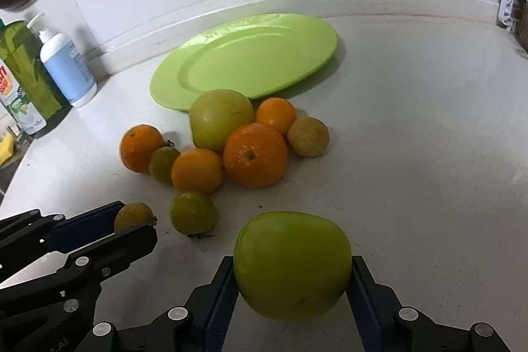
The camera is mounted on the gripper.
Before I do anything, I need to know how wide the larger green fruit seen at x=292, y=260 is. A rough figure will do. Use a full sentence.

The width of the larger green fruit seen at x=292, y=260 is 4 centimeters.

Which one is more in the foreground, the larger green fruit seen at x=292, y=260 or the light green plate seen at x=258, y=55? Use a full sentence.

Comparing the larger green fruit seen at x=292, y=260 and the light green plate seen at x=258, y=55, the smaller distance from the camera belongs to the larger green fruit.

